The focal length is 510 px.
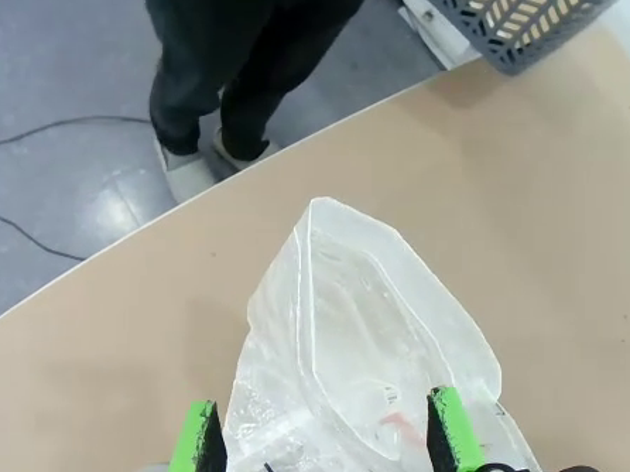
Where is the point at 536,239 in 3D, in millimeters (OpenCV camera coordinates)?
(202, 0, 439)

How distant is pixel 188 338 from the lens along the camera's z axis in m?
0.35

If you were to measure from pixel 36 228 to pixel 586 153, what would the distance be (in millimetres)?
1285

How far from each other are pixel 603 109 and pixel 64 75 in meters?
1.45

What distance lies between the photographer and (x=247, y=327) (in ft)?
1.20

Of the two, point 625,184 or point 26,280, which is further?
point 26,280

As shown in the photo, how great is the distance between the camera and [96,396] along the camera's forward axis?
1.072 feet

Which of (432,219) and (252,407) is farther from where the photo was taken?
(432,219)

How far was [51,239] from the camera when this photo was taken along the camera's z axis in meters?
1.24

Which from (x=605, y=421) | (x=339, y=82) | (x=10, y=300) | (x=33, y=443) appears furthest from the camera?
(x=339, y=82)

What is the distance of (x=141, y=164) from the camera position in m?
1.36

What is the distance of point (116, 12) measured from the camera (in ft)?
4.93

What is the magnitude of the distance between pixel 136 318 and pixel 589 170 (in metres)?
0.46

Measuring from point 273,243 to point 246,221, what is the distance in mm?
27

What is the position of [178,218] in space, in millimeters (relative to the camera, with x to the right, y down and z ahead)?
(-104, -15, 381)

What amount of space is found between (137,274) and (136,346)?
0.05 meters

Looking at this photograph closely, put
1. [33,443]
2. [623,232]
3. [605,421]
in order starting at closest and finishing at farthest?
[33,443]
[605,421]
[623,232]

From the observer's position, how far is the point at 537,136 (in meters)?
0.48

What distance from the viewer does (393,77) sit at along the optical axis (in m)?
1.55

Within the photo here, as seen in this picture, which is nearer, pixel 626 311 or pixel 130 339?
pixel 130 339

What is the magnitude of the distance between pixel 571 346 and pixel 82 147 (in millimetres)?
1332

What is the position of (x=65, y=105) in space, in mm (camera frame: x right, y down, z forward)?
(-738, -401, 1367)

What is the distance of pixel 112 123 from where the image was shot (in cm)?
137.8
